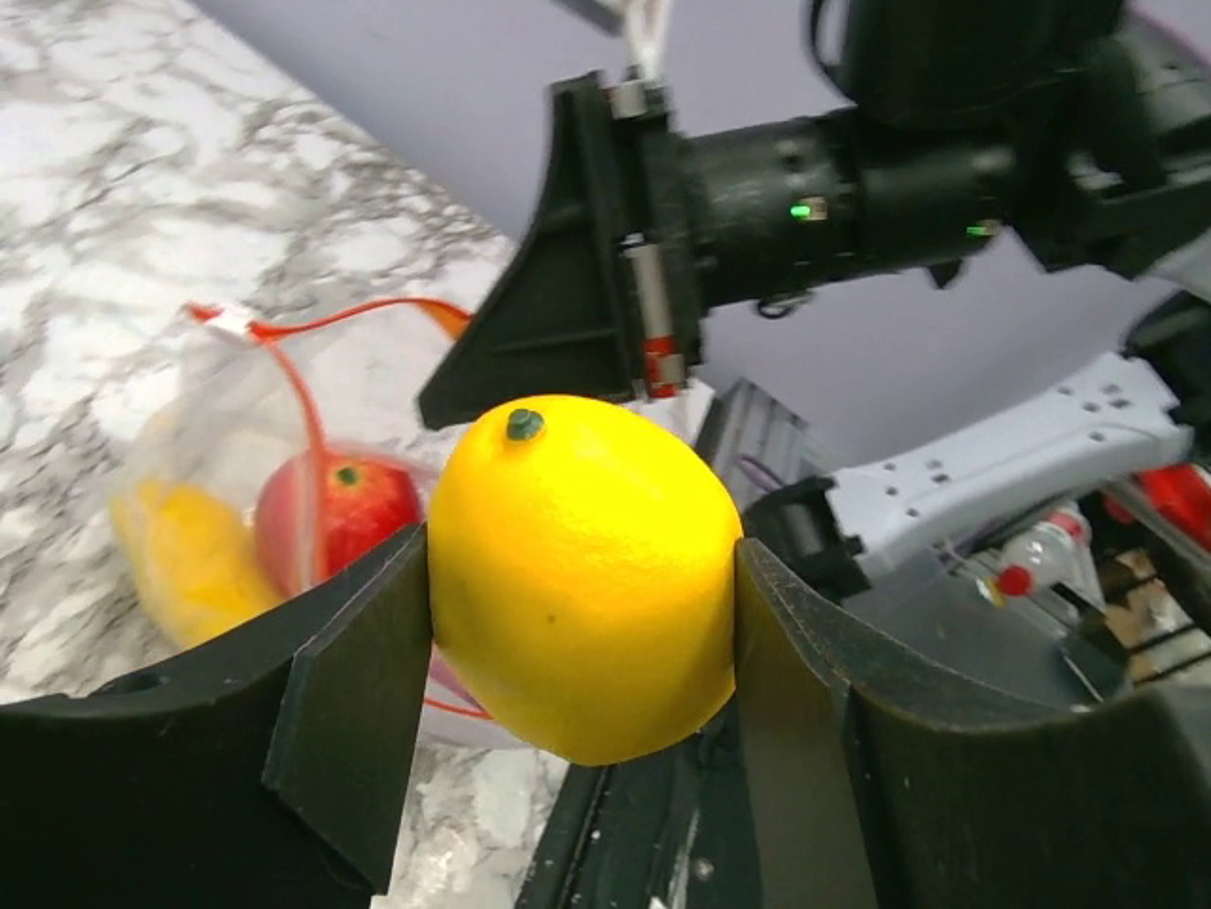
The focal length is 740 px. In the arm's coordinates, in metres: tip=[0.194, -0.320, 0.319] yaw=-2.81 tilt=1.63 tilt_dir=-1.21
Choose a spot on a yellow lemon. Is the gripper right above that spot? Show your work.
Yellow lemon: at (581, 529)
Going straight down, the gripper lands at: (578, 556)
Offset right in the image ≈ -0.011 m
Offset up in the image ≈ -0.013 m, ignoring height (the point only appears above the landing spot because of the viewpoint)
Image right, in the arm's axes = (cos(yaw), sin(yaw)) = (cos(-2.81), sin(-2.81)) = (-0.946, -0.326)
Image up, in the arm's axes = (-sin(yaw), cos(yaw)) = (0.326, -0.946)
Move = offset right × image right + offset up × image up = -0.011 × (-0.946, -0.326) + (-0.013) × (0.326, -0.946) = (0.006, 0.016) m
Target = tip + move = (0.194, -0.320) + (0.006, 0.016) = (0.200, -0.304) m
Length of the move = √(0.006² + 0.016²) = 0.017 m
Lined up (within 0.02 m)? 0.017 < 0.02, so yes
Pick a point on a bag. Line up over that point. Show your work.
Bag: at (271, 519)
Going straight down, the gripper lands at: (578, 556)
Offset right in the image ≈ -0.060 m
Offset up in the image ≈ 0.118 m
Image right, in the arm's axes = (cos(yaw), sin(yaw)) = (cos(-2.81), sin(-2.81)) = (-0.946, -0.326)
Image up, in the arm's axes = (-sin(yaw), cos(yaw)) = (0.326, -0.946)
Move = offset right × image right + offset up × image up = -0.060 × (-0.946, -0.326) + 0.118 × (0.326, -0.946) = (0.095, -0.092) m
Target = tip + move = (0.194, -0.320) + (0.095, -0.092) = (0.289, -0.412) m
Length of the move = √(0.095² + (-0.092)²) = 0.132 m
Lined up before the move (within 0.02 m)? 0.132 ≥ 0.02, so no
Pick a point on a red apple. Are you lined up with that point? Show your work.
Red apple: at (371, 500)
Going straight down, the gripper lands at: (578, 556)
Offset right in the image ≈ -0.024 m
Offset up in the image ≈ 0.124 m
Image right, in the arm's axes = (cos(yaw), sin(yaw)) = (cos(-2.81), sin(-2.81)) = (-0.946, -0.326)
Image up, in the arm's axes = (-sin(yaw), cos(yaw)) = (0.326, -0.946)
Move = offset right × image right + offset up × image up = -0.024 × (-0.946, -0.326) + 0.124 × (0.326, -0.946) = (0.063, -0.109) m
Target = tip + move = (0.194, -0.320) + (0.063, -0.109) = (0.257, -0.429) m
Length of the move = √(0.063² + (-0.109)²) = 0.126 m
Lined up (within 0.02 m)? 0.126 ≥ 0.02, so no
